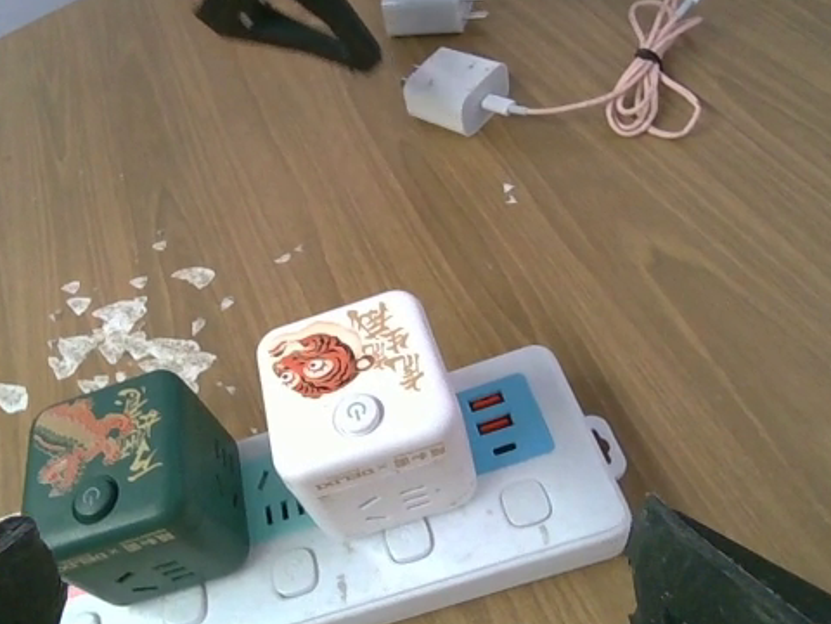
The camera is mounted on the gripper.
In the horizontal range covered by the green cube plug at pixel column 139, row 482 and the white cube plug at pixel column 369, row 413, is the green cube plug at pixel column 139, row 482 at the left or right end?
left
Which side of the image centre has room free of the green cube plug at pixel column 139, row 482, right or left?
right
